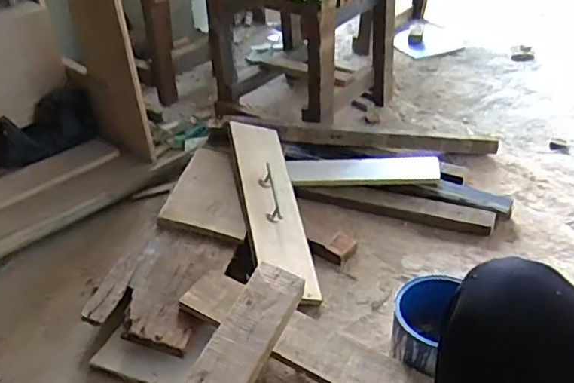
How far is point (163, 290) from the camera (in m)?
0.99
